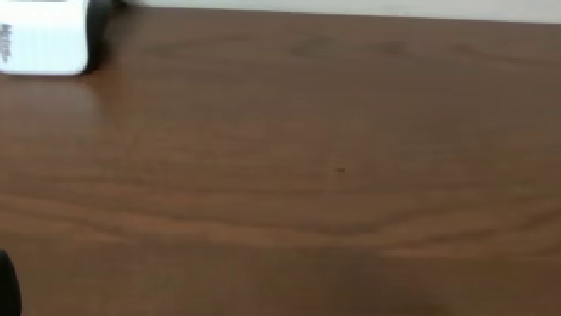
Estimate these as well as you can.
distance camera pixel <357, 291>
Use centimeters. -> about 30.5 centimeters
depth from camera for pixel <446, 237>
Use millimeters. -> about 338 millimeters
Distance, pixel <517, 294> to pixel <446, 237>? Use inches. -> about 2.0 inches
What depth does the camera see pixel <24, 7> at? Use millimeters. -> about 437 millimeters
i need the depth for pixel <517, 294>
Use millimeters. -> about 305 millimeters
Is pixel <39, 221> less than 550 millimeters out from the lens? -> yes
